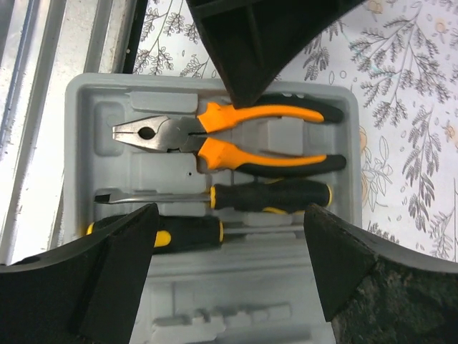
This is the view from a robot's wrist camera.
If the screwdriver @ (280, 196) had been mistakenly moved to exactly where the pliers @ (156, 132) is, which way would it need to go back in the image, left or right?

right

After swapping the pliers @ (156, 132) with the screwdriver @ (280, 196), is the screwdriver @ (280, 196) on the right or left side of the pliers @ (156, 132), as seen by the camera?

left

